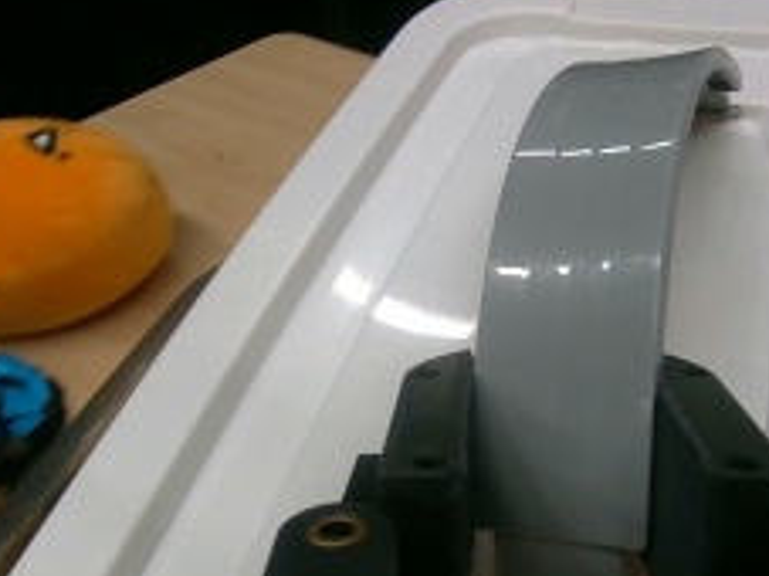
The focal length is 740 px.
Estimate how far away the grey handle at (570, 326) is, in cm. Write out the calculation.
Physical size: about 2.3 cm
Edges: (483, 309), (663, 345)
Size in the image = sqrt((663 - 483)^2 + (345 - 309)^2) = 184 px
Distance from the camera = focal length * physical size / size in the image = 740 * 2.3 / 184 = 9.2 cm
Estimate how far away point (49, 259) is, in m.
0.365
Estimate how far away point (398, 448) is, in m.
0.076
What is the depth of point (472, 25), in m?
0.211
